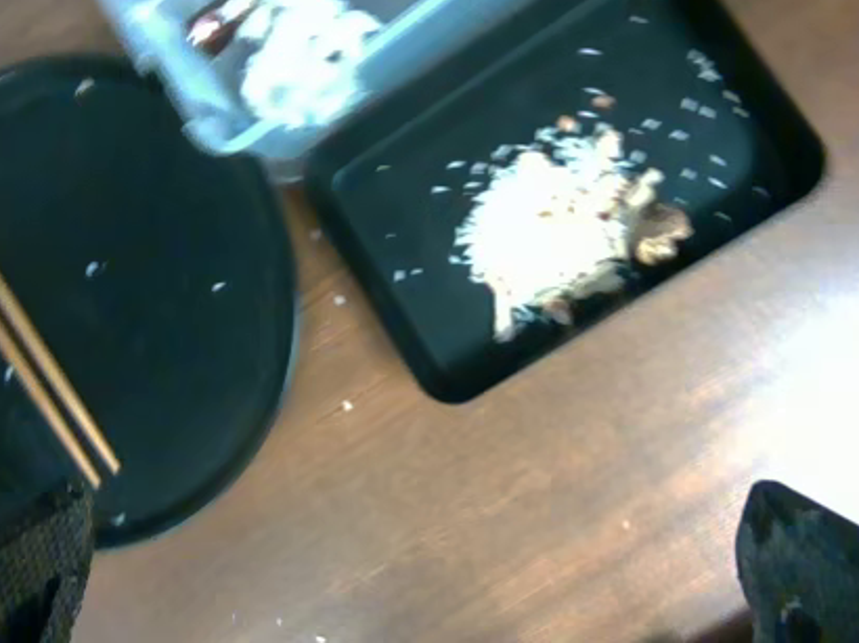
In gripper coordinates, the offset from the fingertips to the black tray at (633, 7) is 14.0 cm right, 4.1 cm up and 39.2 cm forward.
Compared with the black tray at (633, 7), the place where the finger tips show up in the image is lower.
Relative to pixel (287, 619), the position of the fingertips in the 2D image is higher.
